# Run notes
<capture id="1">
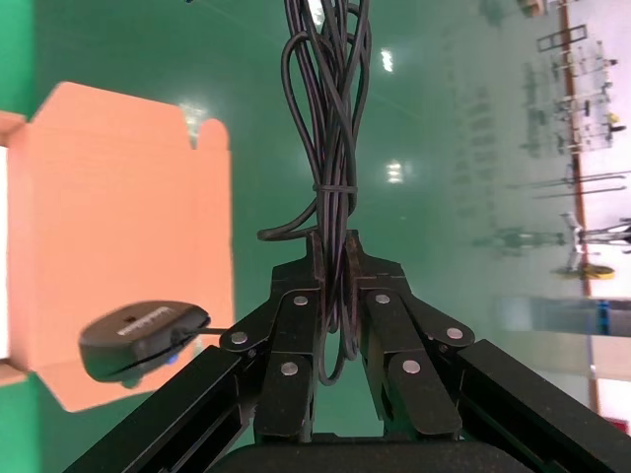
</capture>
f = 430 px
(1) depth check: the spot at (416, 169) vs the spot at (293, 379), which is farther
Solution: spot at (416, 169)
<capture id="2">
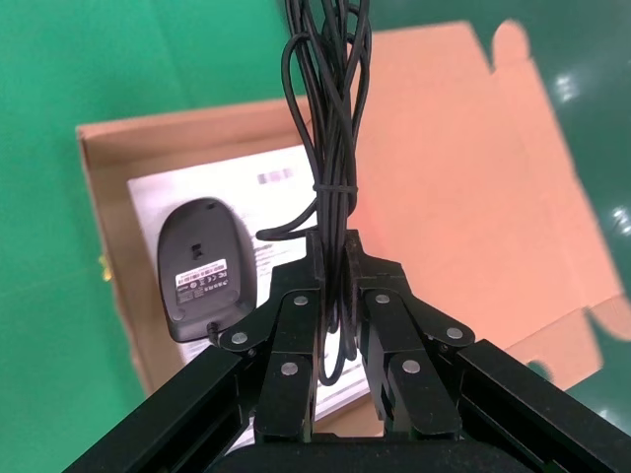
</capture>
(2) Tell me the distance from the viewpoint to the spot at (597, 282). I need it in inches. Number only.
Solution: 15.6
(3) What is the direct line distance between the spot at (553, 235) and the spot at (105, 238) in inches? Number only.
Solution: 14.5
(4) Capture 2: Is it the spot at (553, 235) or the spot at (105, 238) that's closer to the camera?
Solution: spot at (105, 238)
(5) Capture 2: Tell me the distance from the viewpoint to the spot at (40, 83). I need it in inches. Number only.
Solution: 11.5
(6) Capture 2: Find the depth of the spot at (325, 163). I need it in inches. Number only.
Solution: 5.3
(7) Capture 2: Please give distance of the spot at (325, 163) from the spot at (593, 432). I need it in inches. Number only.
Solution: 3.7
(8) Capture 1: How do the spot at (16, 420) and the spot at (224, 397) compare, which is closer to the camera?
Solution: spot at (224, 397)
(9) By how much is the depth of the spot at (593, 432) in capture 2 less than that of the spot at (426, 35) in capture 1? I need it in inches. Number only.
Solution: 49.9
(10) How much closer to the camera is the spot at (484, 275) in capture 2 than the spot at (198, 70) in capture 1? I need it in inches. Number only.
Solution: 10.4
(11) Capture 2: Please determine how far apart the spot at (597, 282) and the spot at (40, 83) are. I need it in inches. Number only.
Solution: 19.0
